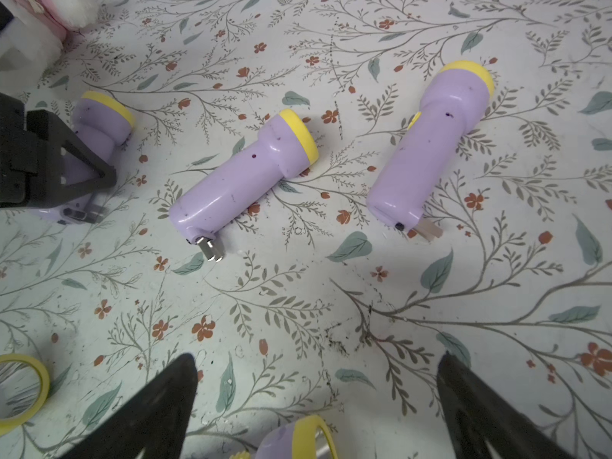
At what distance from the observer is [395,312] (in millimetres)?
169

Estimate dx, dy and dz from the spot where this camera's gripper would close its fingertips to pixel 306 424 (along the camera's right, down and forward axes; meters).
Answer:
(-0.005, 0.044, 0.037)

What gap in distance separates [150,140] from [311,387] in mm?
278

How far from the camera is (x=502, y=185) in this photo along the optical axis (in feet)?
0.61

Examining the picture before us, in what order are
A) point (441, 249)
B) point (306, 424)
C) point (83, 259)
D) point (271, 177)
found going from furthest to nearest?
point (83, 259) → point (271, 177) → point (441, 249) → point (306, 424)

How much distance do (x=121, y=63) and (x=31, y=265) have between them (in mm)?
263

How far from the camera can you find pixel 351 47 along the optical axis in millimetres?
276

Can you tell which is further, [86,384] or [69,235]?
[69,235]

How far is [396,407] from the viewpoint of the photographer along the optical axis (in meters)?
0.15

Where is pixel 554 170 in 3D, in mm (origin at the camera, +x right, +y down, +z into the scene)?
(185, -41, 181)

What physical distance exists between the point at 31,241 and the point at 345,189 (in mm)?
308

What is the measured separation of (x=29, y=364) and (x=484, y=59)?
44.4 cm

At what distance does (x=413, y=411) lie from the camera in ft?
0.48

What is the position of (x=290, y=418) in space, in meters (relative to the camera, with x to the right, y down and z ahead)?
(-0.009, 0.109, 0.160)

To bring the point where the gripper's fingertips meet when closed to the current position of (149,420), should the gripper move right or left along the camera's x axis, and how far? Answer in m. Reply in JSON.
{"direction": "left", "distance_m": 0.048}

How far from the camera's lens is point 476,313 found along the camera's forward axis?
159 millimetres

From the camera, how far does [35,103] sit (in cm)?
35.7

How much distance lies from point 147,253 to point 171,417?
176mm

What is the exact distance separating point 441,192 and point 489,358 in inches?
4.23

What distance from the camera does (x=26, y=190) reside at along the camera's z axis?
18.3 centimetres

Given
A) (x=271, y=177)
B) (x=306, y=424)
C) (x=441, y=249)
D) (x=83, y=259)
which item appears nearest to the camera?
(x=306, y=424)

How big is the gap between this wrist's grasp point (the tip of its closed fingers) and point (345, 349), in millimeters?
78

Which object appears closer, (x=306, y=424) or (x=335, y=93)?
(x=306, y=424)

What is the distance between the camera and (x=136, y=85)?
328 mm

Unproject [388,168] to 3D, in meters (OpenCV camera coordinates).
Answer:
(0.058, -0.040, 0.175)

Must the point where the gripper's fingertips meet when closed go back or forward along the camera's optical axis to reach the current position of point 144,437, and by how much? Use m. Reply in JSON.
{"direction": "back", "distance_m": 0.023}
